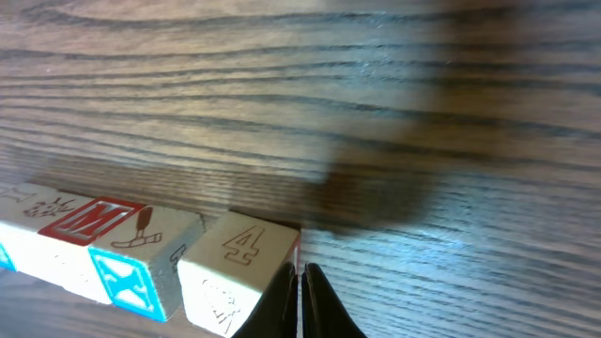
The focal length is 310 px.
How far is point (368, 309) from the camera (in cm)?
11.4
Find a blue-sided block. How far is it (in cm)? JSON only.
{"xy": [124, 273], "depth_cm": 10.9}
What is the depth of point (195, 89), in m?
0.10
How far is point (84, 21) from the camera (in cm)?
10.5
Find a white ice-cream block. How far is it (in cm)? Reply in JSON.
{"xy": [228, 266], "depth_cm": 9.4}
